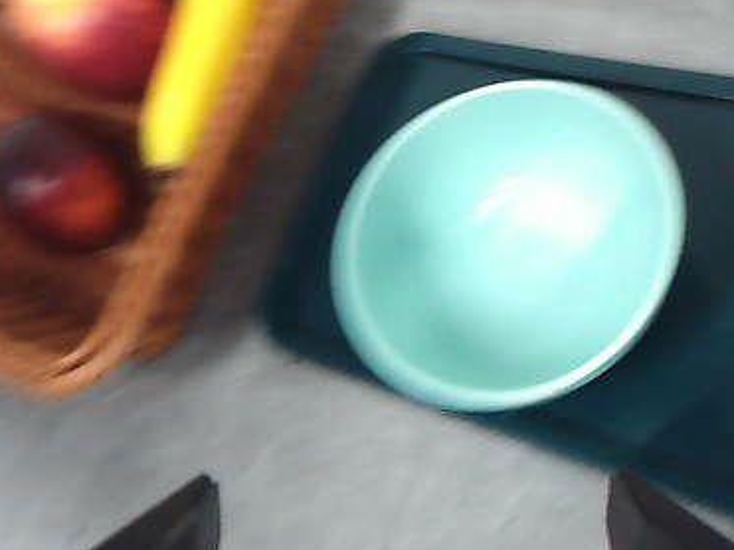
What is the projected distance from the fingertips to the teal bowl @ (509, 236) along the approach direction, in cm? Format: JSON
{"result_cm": 24.6}
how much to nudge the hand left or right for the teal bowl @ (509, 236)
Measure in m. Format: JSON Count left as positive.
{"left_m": -0.041}
